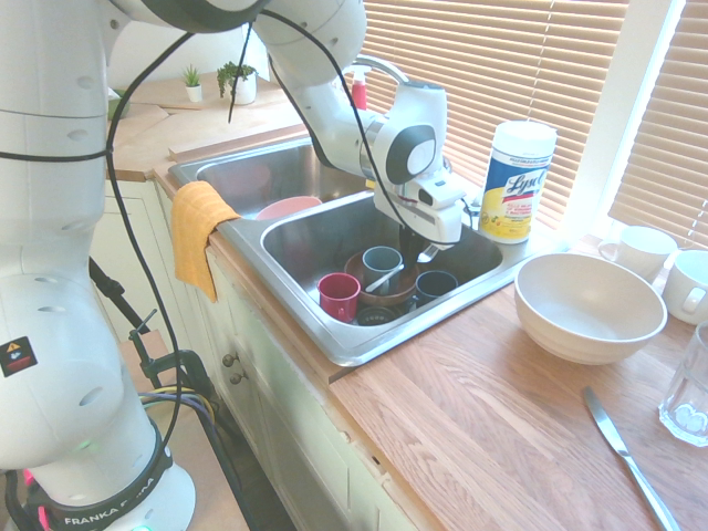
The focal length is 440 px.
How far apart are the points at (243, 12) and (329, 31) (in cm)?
13.5
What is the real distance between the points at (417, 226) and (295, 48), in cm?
41.0
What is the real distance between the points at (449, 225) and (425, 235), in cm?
5.9
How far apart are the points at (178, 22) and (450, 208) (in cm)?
50.5
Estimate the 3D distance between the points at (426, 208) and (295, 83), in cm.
30.2
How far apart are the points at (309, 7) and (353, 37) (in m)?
0.06
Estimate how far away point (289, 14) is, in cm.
38.9
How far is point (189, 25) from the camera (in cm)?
29.3
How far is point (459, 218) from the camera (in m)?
0.72
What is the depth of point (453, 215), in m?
0.71
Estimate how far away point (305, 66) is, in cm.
44.3
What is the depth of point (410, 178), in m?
0.63
